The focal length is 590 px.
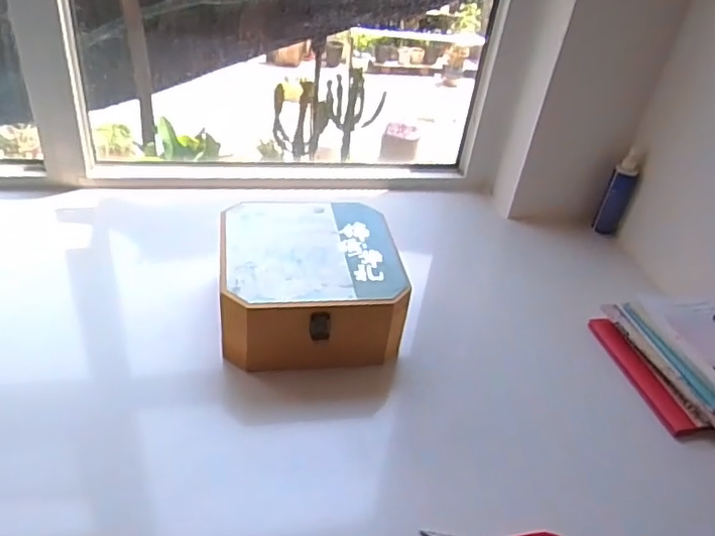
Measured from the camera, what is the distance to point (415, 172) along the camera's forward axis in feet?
4.10

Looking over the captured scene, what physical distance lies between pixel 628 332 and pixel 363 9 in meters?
1.18

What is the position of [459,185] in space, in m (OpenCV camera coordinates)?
(0.218, -0.176, 1.258)

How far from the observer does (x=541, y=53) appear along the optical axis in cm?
101.0

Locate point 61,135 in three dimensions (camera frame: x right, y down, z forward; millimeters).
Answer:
(-507, -227, 1007)

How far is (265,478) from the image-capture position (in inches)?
57.87

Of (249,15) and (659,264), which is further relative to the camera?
(249,15)

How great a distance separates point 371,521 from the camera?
54.86 inches

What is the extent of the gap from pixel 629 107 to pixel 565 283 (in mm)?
350

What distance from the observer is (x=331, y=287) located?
0.74 metres

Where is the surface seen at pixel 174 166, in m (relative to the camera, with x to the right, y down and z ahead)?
(-0.367, -0.204, 1.184)

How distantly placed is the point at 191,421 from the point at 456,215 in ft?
2.73

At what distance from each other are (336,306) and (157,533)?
1037mm

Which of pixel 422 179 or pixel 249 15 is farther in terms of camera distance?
pixel 249 15

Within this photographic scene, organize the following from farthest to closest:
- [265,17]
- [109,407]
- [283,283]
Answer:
[265,17]
[109,407]
[283,283]

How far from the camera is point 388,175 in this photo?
4.161 feet

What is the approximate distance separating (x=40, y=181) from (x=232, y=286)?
1.865 feet

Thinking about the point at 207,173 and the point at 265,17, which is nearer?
the point at 207,173

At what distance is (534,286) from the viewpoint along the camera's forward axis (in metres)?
1.23

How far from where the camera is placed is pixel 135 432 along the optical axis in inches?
57.38

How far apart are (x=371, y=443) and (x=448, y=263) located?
482 mm

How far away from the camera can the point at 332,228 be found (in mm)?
853

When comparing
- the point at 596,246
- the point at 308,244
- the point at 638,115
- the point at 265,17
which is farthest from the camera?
the point at 265,17
